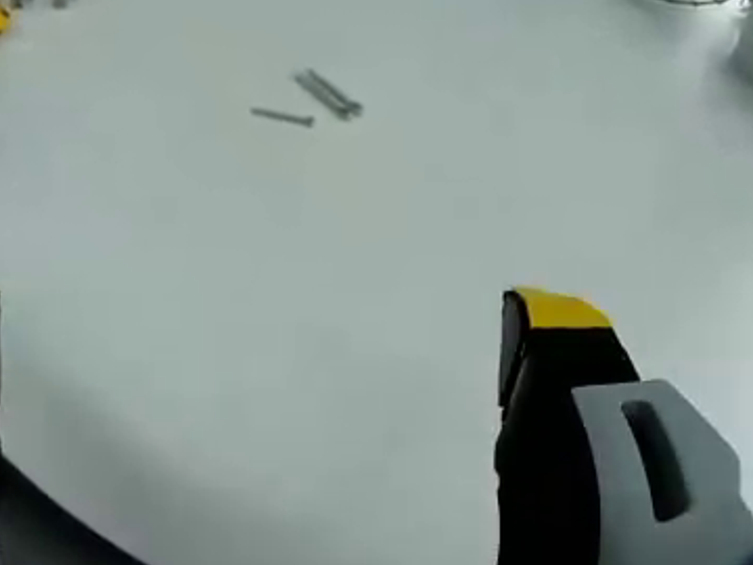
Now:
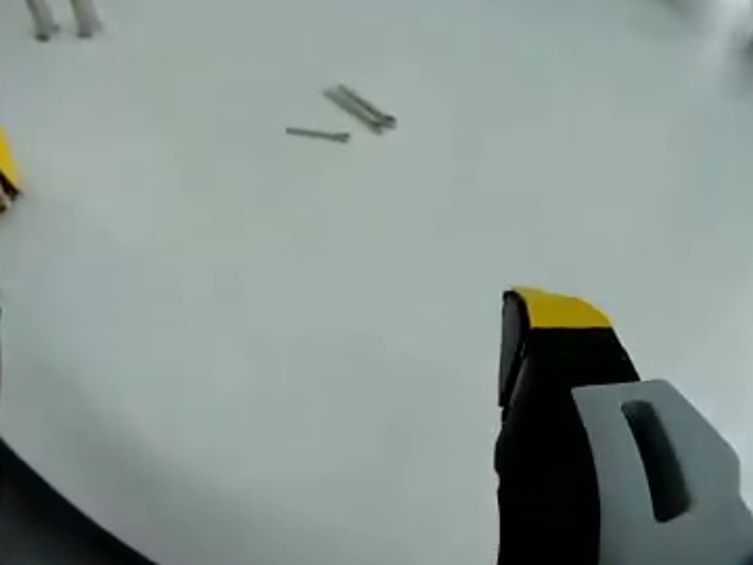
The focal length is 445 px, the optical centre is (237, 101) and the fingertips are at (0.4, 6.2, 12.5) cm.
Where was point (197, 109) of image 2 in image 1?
[167, 86]
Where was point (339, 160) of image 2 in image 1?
[310, 145]
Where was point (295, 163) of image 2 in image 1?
[266, 148]
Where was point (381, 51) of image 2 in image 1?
[355, 38]
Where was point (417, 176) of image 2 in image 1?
[384, 167]
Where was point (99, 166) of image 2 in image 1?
[68, 139]
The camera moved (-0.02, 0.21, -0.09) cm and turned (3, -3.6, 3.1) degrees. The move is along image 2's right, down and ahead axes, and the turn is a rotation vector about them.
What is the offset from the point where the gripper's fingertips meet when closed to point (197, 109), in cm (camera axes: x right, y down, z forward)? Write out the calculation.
Same point in image 1: (167, 86)
Lens distortion: small
Corrected for the turn = (167, 86) rotated by (-3, 3.6, -3.1) degrees = (195, 112)
Disparity in y = 112 - 109 = 3 px, too small to triangulate
Depth by eye ≈ 30.4 cm
Right of the camera = (x - centre x) · depth / focal length = (197 - 237) · 30.4 / 445 = -2.7 cm
Down from the camera = (y - centre y) · depth / focal length = (109 - 101) · 30.4 / 445 = 0.5 cm
From the fingertips = (right, down, depth) - fingertips = (-2.7, 0.5, 30.4) - (0.4, 6.2, 12.5) = (-3.1, -5.7, 17.9) cm
Between the fingers? no
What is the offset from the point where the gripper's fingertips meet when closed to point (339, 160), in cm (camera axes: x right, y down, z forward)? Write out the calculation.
Same point in image 1: (310, 145)
Lens distortion: small
Corrected for the turn = (310, 145) rotated by (-3, 3.6, -3.1) degrees = (343, 165)
Disparity in y = 165 - 160 = 5 px, too small to triangulate
Depth by eye ≈ 25.0 cm
Right of the camera ≈ 5.9 cm
Down from the camera ≈ 3.4 cm
From the fingertips = (right, down, depth) - fingertips = (5.9, 3.4, 25.0) - (0.4, 6.2, 12.5) = (5.5, -2.8, 12.5) cm
Between the fingers? no
